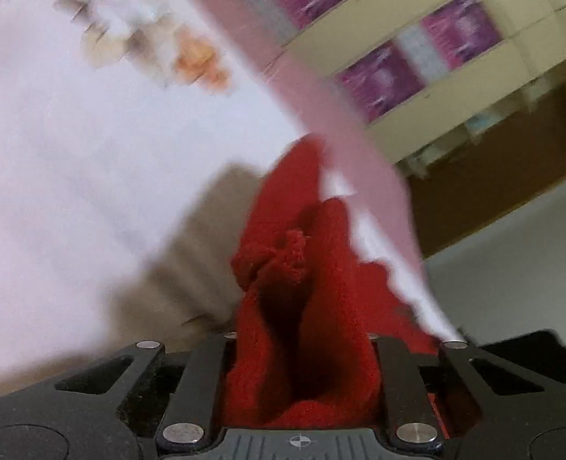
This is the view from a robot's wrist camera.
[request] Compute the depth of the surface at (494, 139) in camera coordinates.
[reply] 2877 millimetres.
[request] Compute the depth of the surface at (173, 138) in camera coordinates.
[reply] 200 millimetres.
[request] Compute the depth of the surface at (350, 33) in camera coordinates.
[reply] 2236 millimetres.
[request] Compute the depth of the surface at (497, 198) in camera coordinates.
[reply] 3164 millimetres.
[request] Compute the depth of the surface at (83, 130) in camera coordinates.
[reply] 148 millimetres.
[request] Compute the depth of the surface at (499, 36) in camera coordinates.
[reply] 2043 millimetres.
